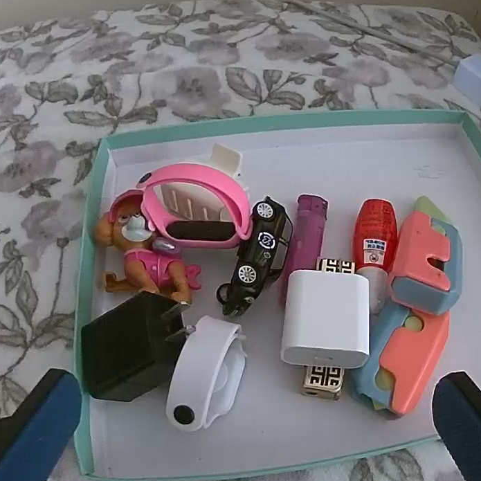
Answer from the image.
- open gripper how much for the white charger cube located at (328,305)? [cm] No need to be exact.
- 4 cm
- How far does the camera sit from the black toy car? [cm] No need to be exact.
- 23 cm
